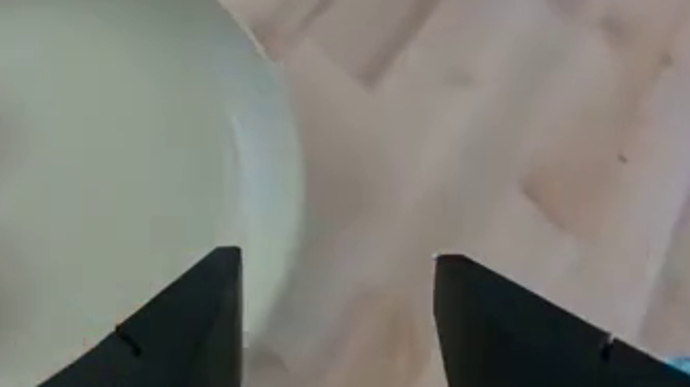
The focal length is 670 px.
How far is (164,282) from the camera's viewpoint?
25.7cm

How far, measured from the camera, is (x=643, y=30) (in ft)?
1.431

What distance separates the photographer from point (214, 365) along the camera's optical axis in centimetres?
7.5

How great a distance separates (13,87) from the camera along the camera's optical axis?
9.87 inches

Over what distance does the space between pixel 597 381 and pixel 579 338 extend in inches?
0.43

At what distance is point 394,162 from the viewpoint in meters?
0.325

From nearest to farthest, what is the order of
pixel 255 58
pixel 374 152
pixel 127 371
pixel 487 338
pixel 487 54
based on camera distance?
pixel 127 371 → pixel 487 338 → pixel 255 58 → pixel 374 152 → pixel 487 54

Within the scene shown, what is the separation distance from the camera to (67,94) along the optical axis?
10.22 inches

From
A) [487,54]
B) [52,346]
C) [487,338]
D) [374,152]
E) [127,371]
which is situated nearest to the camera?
[127,371]

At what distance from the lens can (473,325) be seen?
92 millimetres

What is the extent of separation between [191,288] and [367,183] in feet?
0.753

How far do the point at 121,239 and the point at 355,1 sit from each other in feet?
0.566

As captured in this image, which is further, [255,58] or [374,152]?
[374,152]

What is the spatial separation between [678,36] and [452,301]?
0.421 metres

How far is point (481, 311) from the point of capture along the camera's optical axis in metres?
0.090

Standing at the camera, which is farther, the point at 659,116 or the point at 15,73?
the point at 659,116

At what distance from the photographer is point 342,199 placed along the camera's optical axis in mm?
306

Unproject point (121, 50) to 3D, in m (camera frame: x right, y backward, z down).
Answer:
(-0.095, -0.274, -0.060)

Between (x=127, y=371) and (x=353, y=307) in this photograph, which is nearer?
(x=127, y=371)

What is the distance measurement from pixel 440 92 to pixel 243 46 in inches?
4.55

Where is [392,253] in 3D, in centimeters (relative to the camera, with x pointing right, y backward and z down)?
(2.1, -31.0, 2.7)

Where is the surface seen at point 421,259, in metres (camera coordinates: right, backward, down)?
(0.035, -0.316, 0.030)
